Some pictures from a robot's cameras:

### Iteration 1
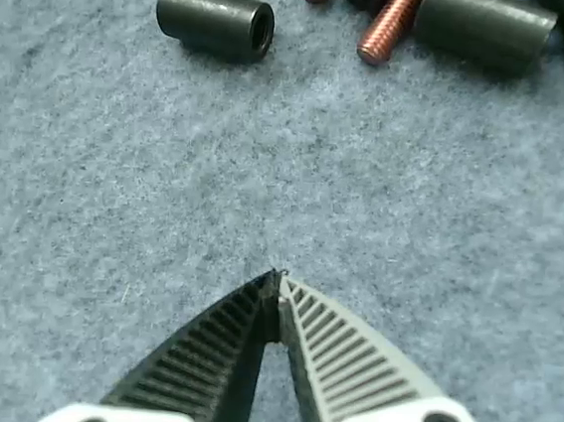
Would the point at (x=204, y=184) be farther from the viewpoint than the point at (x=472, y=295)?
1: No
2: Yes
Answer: 2

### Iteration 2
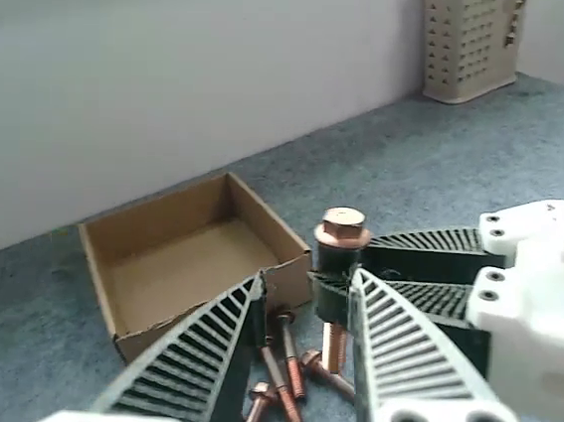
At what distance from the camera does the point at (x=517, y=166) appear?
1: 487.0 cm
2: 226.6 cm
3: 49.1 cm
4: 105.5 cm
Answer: 3

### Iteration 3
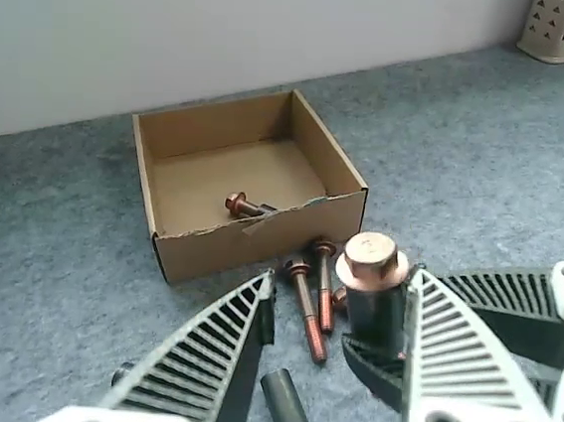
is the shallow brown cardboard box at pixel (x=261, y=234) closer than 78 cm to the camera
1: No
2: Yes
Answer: 2
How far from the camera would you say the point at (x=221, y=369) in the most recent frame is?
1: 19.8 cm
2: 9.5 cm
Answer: 2
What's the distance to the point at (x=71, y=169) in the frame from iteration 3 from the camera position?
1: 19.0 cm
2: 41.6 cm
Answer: 2

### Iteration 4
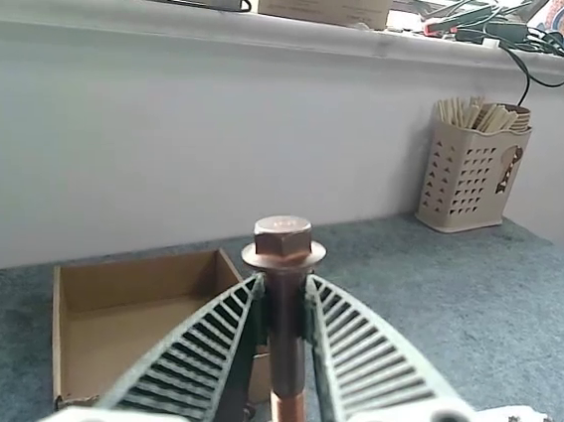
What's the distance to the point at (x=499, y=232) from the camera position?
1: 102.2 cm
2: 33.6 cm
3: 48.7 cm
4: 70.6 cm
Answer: 4
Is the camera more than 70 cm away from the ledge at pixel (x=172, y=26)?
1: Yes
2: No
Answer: 2

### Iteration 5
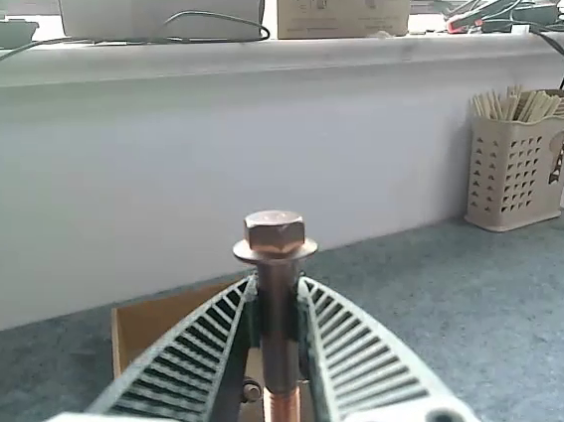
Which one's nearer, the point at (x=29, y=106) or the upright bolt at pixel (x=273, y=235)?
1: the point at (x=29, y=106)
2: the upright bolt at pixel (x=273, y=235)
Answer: 2

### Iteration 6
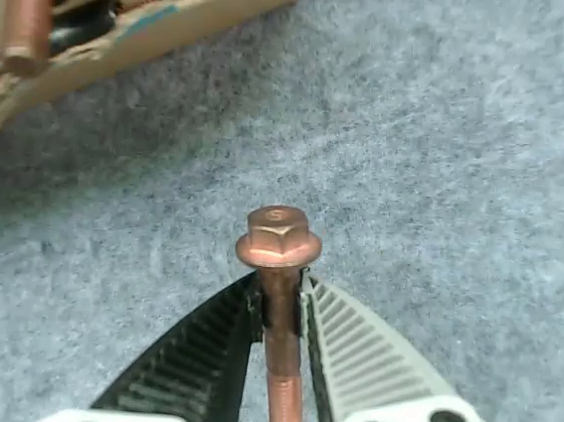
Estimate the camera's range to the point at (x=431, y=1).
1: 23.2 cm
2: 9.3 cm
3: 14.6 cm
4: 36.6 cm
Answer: 3
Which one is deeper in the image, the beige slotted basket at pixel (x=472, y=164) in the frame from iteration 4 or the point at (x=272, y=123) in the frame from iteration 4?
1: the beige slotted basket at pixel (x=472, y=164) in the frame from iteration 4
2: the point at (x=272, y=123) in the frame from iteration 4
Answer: 1
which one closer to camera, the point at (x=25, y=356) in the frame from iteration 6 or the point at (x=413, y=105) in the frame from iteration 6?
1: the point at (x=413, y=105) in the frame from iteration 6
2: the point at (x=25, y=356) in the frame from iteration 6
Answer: 1
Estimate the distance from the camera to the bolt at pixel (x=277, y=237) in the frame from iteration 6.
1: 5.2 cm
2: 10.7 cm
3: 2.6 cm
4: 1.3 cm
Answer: 2
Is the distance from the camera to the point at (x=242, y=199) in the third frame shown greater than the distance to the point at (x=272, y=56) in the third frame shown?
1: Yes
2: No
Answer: 2
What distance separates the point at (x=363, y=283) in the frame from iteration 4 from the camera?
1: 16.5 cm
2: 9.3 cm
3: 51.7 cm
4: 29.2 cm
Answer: 3
